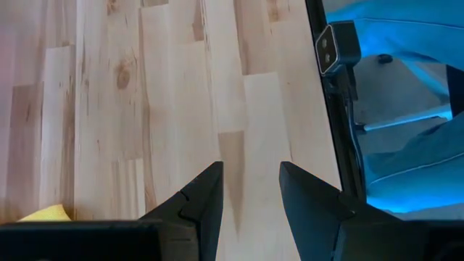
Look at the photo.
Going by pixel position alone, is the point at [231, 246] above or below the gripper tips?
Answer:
In the camera image, the point at [231, 246] is below the gripper tips.
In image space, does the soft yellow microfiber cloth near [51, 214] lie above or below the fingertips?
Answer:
In the photo, the soft yellow microfiber cloth near [51, 214] is below the fingertips.
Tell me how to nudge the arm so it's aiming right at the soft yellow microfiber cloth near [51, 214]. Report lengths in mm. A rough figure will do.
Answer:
You'd go 217 mm to the left and 121 mm down.
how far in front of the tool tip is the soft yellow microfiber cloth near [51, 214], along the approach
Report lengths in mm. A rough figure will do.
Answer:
118 mm.
